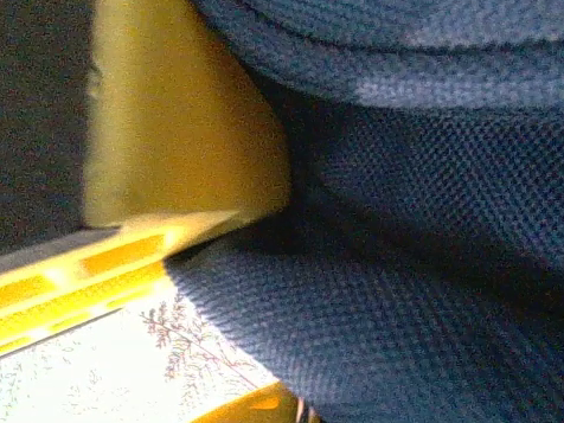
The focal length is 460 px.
* **the spot at pixel (87,224) camera range (mm):** 41
* **distance from camera to the spot at pixel (140,404) (mm):** 154
* **distance between the spot at pixel (140,404) and the spot at pixel (87,224) (mm):** 133
* **the spot at pixel (126,360) depth from viewpoint (mm):** 161
* **camera-to-spot at pixel (120,61) distance (mm):** 45
* **the spot at pixel (38,1) depth (from camera) (mm):** 44
